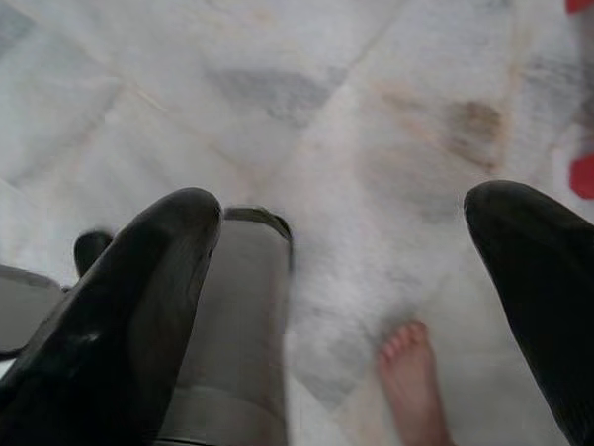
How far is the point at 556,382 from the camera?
0.072 m

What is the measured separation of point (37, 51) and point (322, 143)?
47.2cm

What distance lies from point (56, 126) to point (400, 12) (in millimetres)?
569

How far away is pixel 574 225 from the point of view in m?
0.071

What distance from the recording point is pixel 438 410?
0.558 metres

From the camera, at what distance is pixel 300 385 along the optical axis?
0.633 meters

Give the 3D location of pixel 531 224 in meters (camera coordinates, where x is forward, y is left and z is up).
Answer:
(0.078, -0.046, 0.000)

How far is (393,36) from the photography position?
0.618 metres

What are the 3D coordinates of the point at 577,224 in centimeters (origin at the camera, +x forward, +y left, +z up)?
(7.1, -5.0, 0.0)

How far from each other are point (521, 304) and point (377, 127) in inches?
22.56

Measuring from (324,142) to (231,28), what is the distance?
230 millimetres

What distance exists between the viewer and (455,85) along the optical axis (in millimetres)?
621

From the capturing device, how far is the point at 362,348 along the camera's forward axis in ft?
2.068

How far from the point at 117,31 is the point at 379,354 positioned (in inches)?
25.61

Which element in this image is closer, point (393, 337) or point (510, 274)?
point (510, 274)

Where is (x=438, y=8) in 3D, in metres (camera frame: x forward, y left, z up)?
(0.616, -0.221, 0.335)

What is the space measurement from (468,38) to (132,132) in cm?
54.7

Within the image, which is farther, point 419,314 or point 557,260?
point 419,314

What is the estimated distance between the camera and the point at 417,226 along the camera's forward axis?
0.623 metres

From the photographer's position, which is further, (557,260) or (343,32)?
(343,32)

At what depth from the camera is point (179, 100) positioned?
62.7 cm
